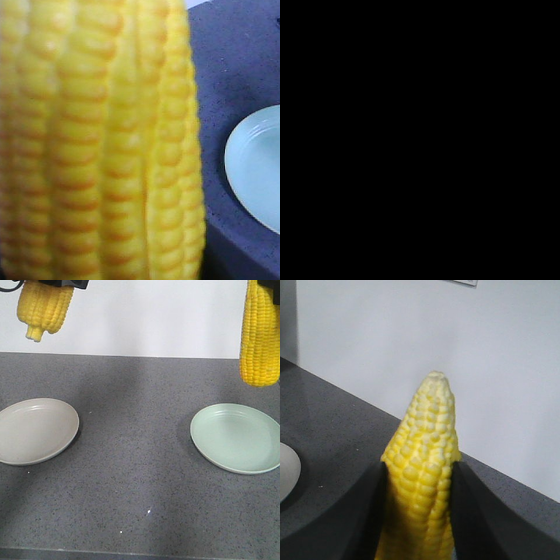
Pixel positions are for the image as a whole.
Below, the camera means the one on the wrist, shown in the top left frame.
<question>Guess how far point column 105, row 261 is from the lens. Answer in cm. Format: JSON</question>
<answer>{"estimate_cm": 7.9}</answer>
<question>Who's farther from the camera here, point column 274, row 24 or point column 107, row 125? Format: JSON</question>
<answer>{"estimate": "point column 274, row 24"}</answer>
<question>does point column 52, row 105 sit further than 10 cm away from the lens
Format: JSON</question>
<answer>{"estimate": false}</answer>
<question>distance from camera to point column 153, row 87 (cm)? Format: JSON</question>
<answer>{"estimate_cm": 7.9}</answer>
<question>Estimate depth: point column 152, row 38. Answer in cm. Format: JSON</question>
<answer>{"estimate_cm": 7.8}</answer>
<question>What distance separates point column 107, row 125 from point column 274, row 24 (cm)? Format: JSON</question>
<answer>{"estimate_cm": 67.4}</answer>
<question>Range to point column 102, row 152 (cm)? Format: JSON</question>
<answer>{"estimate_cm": 7.6}</answer>
